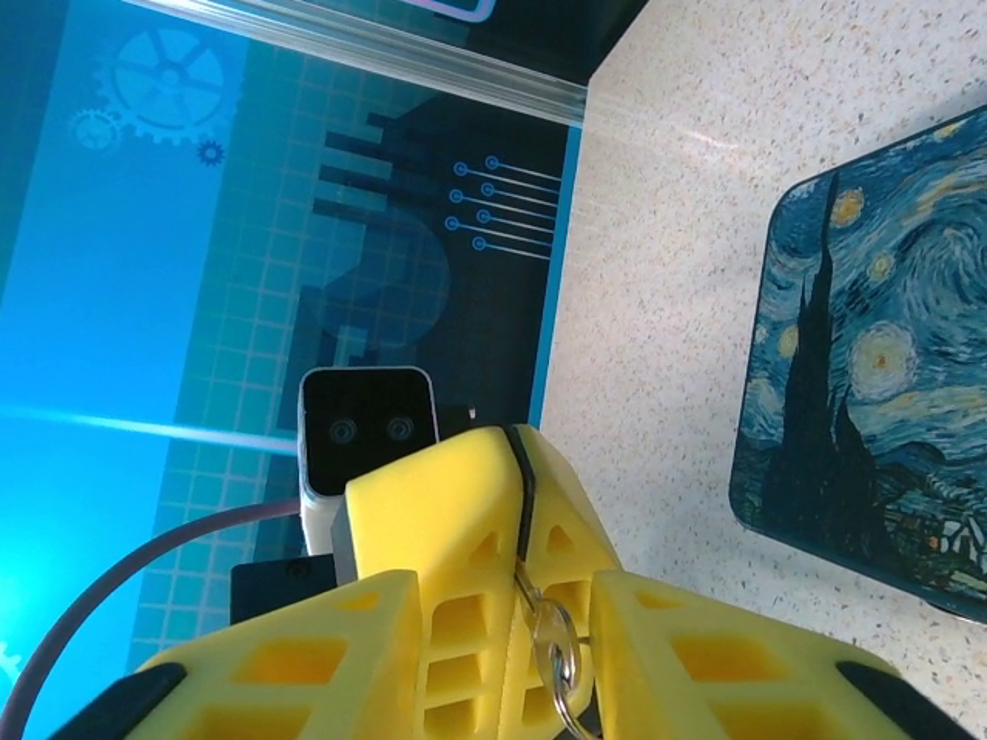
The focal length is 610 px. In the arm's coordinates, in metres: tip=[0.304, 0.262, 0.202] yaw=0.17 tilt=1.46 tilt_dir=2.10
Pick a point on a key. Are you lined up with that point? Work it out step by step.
Key: at (555, 665)
Going straight down, the gripper lands: right of the picture
Offset right in the picture ≈ -0.012 m
Offset up in the picture ≈ -0.005 m
Picture right, in the arm's axes = (cos(yaw), sin(yaw)) = (cos(0.17), sin(0.17)) = (0.986, 0.169)
Picture up, in the arm's axes = (-sin(yaw), cos(yaw)) = (-0.169, 0.986)
Move = offset right × picture right + offset up × picture up = -0.012 × (0.986, 0.169) + (-0.005) × (-0.169, 0.986) = (-0.011, -0.007) m
Target = tip + move = (0.304, 0.262) + (-0.011, -0.007) = (0.293, 0.255) m
Length of the move = √((-0.011)² + (-0.007)²) = 0.013 m
Lined up (within 0.02 m)? 0.013 < 0.02, so yes
